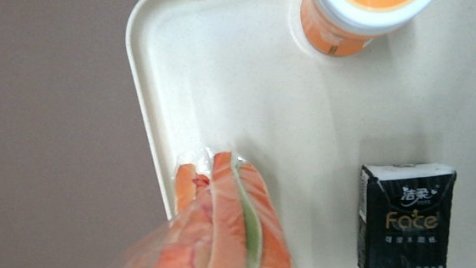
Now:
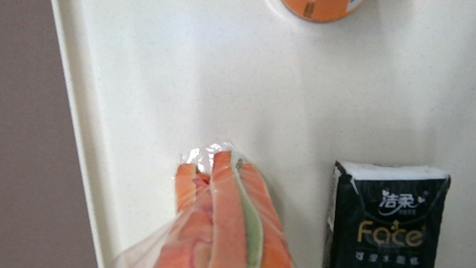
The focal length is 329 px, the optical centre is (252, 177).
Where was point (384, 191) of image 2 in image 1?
[404, 188]
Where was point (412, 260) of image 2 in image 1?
[430, 239]
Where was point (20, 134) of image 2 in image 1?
[105, 165]
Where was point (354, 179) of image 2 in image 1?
[379, 180]
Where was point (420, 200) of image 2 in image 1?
[433, 192]
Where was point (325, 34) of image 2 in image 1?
[346, 64]
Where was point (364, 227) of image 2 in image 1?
[390, 217]
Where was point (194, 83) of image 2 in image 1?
[243, 113]
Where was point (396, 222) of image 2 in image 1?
[415, 211]
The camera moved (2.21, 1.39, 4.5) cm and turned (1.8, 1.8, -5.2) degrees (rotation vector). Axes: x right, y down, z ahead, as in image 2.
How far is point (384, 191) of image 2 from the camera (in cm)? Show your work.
Match in image 1: (404, 188)
Lens distortion: small
Corrected for the turn = (404, 188) rotated by (-1.8, -1.8, 5.2) degrees = (390, 211)
Shift in y = 211 − 191 = 20 px
Pixels from centre = 211 − 177 = 34 px
Depth = (focal length × move down − pixels from centre × move ahead) ÷ shift = (329 × 1.39 − 34 × 4.5) ÷ 20 = (457.31 − 153) ÷ 20 = 304.31 ÷ 20 = 15.2 cm
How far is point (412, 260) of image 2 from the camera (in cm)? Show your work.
Match in image 1: (430, 239)
Lens distortion: small
Corrected for the turn = (430, 239) rotated by (-1.8, -1.8, 5.2) degrees = (411, 264)
Shift in y = 264 − 260 = 4 px, too small to triangulate
Depth by eye ≈ 15.8 cm
